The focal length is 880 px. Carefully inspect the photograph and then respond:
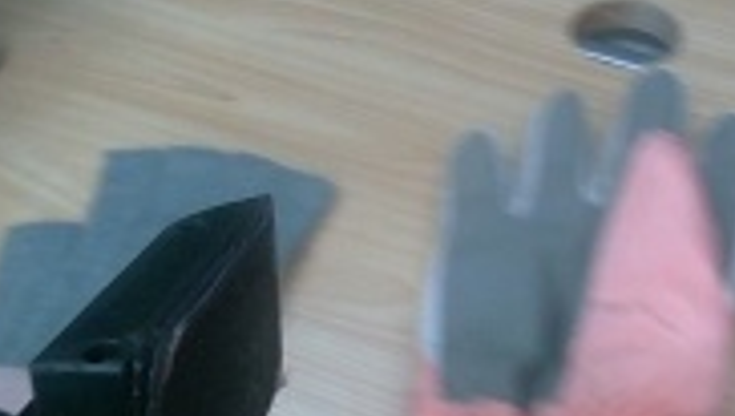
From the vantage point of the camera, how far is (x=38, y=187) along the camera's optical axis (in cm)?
36.5

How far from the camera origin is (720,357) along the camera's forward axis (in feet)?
0.730

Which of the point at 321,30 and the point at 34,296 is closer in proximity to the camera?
the point at 34,296

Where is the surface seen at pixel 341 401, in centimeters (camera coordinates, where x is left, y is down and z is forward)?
(0.8, 6.2, 28.2)

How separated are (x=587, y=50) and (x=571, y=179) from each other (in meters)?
0.108

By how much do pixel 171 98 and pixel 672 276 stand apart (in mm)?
236

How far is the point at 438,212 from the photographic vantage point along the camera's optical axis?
1.079 feet

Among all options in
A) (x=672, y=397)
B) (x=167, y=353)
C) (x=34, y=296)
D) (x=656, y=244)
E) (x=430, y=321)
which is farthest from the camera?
(x=34, y=296)

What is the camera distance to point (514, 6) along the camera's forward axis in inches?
15.92

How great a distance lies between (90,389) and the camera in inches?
2.67

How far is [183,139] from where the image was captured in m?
0.374

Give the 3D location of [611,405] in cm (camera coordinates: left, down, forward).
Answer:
(-6.4, 5.2, 22.4)

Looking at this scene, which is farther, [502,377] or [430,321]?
[430,321]

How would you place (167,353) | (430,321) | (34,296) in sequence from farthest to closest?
1. (34,296)
2. (430,321)
3. (167,353)

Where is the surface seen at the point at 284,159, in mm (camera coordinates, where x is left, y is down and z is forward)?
(32, -19, 358)

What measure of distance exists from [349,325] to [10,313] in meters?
0.116

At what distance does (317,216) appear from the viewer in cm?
33.5

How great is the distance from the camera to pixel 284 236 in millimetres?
328

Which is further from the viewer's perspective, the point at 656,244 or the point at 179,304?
the point at 656,244

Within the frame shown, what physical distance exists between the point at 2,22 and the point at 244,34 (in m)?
0.119

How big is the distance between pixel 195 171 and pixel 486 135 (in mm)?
112

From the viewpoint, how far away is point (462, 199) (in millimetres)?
301

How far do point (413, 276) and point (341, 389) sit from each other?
0.162 feet
